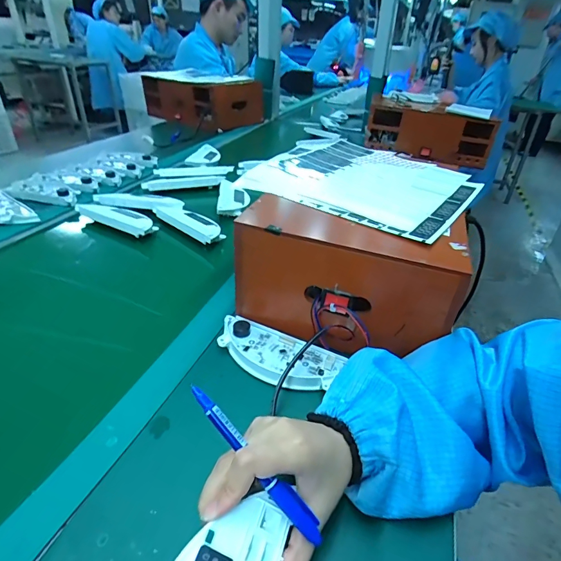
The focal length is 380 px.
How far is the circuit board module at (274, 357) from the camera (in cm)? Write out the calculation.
Opposite edges: (219, 336), (333, 379)
Physical span ~ 14.6 cm
Span in pixels = sqrt((333 - 219)**2 + (379 - 336)**2) = 122 px
Depth = focal length * physical span / span in pixels = 380 * 14.6 / 122 = 45.5 cm
